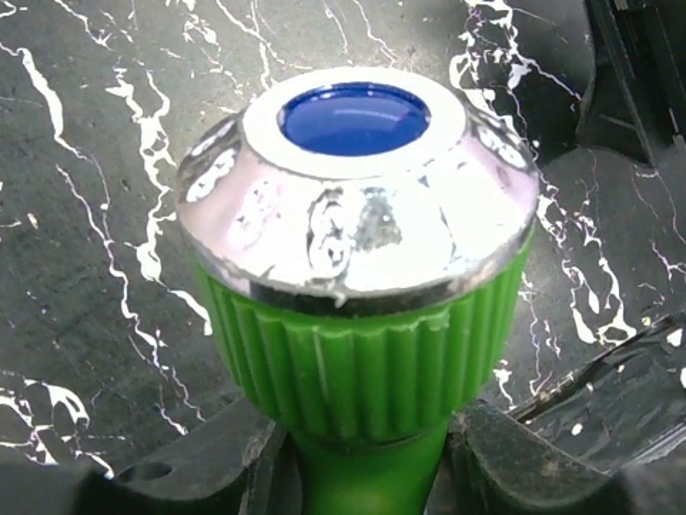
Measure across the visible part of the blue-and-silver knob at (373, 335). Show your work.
True size ≈ 3.6 cm
Edge pixels: (234, 377), (516, 293)
Size in pixels = √((516 − 234)² + (377 − 293)²) = 294 px
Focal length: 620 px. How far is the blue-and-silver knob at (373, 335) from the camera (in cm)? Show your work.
Depth = focal length × true size ÷ size in pixels = 620 × 3.6 ÷ 294 = 7.6 cm
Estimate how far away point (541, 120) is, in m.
0.391
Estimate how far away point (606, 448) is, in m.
0.414
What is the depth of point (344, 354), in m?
0.067
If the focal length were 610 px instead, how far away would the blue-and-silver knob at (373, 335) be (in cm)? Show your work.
Depth = focal length × true size ÷ size in pixels = 610 × 3.6 ÷ 294 = 7.5 cm
